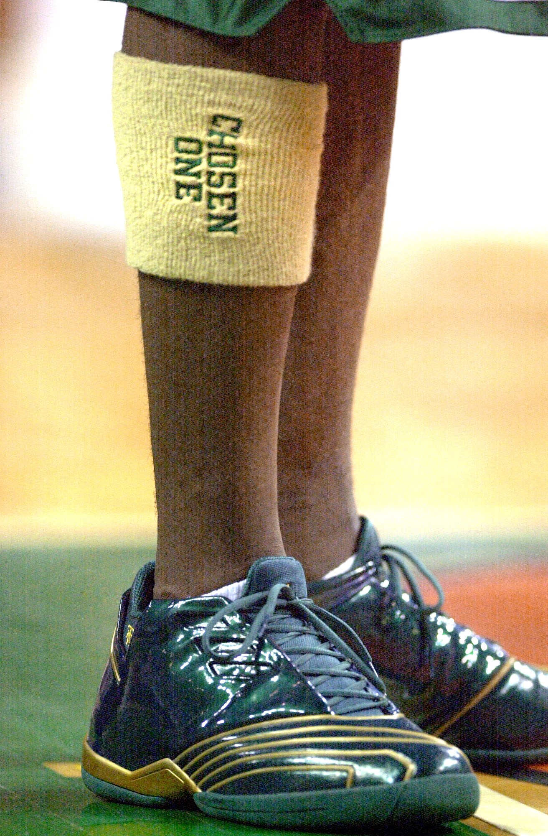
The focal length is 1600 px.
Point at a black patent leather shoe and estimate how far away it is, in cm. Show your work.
Position in the image: (262, 714)
Opposite edges: (108, 663), (476, 787)
Size in pixels = √((476 − 108)² + (787 − 663)²) = 388 px
Actual size ≈ 27.9 cm
Distance from the camera = focal length × actual size ÷ size in pixels = 1600 × 27.9 ÷ 388 = 115.1 cm
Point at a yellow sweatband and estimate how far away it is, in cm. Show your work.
Position in the image: (218, 171)
Opposite edges: (153, 61), (281, 283)
Size in pixels = √((281 − 153)² + (283 − 61)²) = 256 px
Actual size ≈ 18.7 cm
Distance from the camera = focal length × actual size ÷ size in pixels = 1600 × 18.7 ÷ 256 = 116.9 cm
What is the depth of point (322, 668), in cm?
116.6
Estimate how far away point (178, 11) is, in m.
1.139
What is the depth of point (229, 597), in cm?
120.2
